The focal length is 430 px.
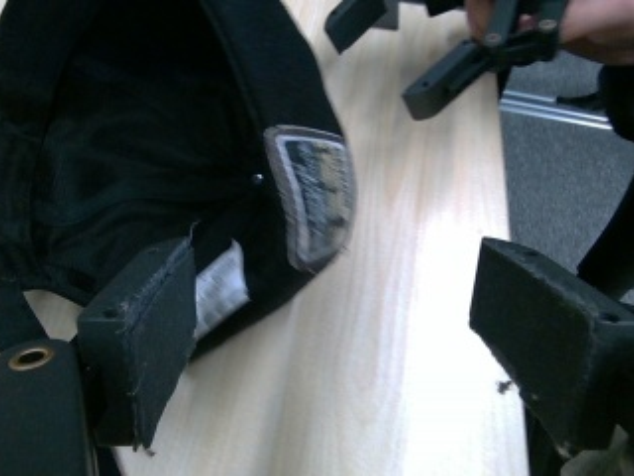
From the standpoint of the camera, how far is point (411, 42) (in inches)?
12.82

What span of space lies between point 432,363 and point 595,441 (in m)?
0.132

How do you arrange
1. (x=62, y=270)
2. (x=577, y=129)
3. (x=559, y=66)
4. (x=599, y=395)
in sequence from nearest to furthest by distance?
(x=599, y=395) → (x=62, y=270) → (x=577, y=129) → (x=559, y=66)

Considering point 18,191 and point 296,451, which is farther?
point 18,191

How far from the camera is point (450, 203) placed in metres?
0.252

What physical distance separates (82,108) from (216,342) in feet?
0.489

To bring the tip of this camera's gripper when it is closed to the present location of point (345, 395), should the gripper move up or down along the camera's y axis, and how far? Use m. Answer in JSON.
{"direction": "down", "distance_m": 0.062}

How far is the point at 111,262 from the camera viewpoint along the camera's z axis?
0.680 feet

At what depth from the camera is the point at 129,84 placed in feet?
0.770

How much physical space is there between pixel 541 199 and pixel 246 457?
1.188 meters

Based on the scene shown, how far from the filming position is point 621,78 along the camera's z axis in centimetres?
31.1

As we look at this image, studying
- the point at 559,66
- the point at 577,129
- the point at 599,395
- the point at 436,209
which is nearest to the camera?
the point at 599,395

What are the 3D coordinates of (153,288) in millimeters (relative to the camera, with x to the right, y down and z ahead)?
(-29, 9, 76)

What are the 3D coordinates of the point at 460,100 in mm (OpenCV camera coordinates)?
(98, -94, 298)

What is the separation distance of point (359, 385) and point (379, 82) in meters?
0.205

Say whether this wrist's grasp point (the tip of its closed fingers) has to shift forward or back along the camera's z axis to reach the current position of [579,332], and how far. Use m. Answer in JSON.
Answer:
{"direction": "back", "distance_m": 0.043}

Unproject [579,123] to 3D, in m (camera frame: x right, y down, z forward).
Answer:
(0.788, -0.343, 1.323)

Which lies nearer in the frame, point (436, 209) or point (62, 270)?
point (62, 270)

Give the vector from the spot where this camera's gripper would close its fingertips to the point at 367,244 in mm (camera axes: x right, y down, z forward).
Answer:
(22, -4, 118)

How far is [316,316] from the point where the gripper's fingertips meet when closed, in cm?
10.0

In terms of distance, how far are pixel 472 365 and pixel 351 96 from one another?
0.606ft

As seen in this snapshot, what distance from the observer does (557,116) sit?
133.2cm

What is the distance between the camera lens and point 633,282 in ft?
1.479

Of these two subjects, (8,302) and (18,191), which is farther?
(18,191)

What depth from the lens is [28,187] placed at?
21.0 cm

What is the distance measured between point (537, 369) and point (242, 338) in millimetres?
142

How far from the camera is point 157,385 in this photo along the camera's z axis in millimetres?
77
